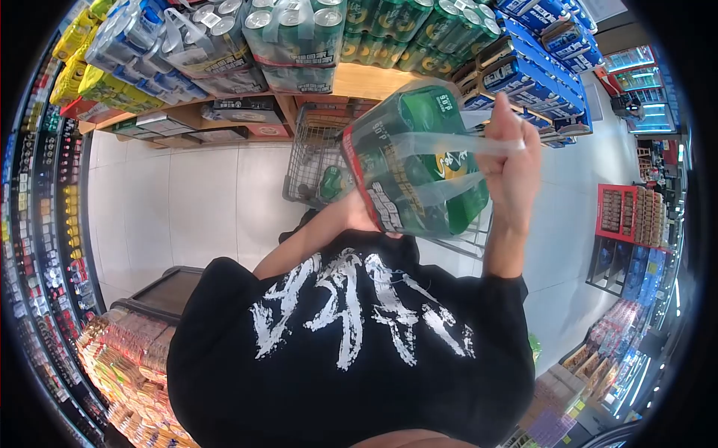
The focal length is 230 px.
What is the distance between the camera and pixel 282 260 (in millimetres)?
389

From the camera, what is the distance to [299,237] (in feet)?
1.303

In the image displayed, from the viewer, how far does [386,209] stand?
0.348 metres

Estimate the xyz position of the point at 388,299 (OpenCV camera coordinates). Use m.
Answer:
(0.052, 0.110, 0.312)

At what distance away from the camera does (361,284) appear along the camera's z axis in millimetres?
324

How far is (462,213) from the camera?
0.890ft

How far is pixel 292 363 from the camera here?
0.177 metres

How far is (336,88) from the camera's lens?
629 mm

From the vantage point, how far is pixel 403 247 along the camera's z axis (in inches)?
22.15

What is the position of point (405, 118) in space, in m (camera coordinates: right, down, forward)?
(0.058, -0.112, 0.225)

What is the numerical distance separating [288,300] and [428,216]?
204 millimetres

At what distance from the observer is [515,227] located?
0.719 ft

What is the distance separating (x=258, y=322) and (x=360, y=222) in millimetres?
252

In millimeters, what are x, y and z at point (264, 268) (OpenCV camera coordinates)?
(-156, 83, 387)
